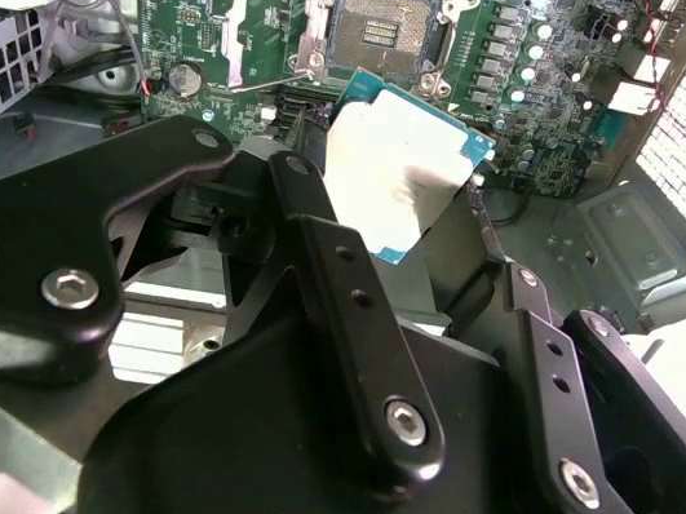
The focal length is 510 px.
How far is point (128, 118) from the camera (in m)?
0.327
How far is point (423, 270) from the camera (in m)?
0.281
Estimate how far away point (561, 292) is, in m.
0.284
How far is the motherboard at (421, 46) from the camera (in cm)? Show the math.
True size ~ 29.6 cm
Edges: (142, 46), (646, 46)
Size in pixels = 646 - 142 = 504 px
Depth = focal length * true size / size in pixels = 510 * 29.6 / 504 = 30.0 cm
